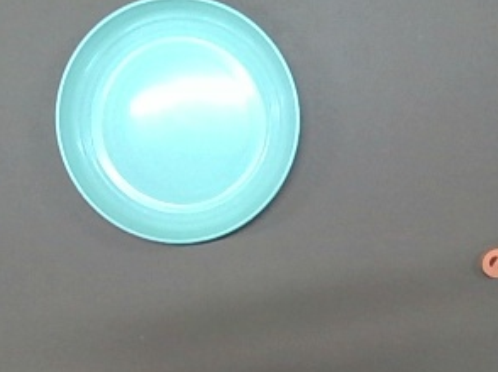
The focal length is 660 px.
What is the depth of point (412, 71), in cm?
54.2
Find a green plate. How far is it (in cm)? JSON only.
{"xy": [180, 119], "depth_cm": 54.2}
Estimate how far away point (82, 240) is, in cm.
56.5
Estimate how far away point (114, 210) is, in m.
0.543
